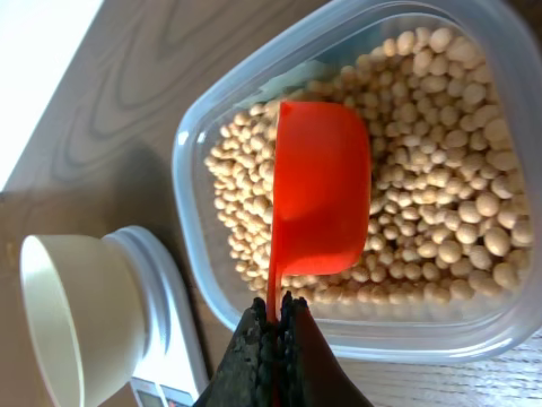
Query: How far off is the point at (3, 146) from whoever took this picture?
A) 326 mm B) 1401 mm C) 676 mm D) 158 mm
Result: C
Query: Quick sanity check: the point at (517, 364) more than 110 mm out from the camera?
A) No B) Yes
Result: B
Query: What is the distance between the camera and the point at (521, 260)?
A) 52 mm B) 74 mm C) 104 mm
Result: C
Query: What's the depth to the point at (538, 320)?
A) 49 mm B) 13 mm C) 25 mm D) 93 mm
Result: D
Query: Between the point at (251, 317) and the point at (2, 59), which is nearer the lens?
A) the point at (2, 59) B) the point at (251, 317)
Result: B
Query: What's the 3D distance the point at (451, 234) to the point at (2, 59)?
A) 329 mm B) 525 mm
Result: B
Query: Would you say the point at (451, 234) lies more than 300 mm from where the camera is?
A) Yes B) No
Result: B
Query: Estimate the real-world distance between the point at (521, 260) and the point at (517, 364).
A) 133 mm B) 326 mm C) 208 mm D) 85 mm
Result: D
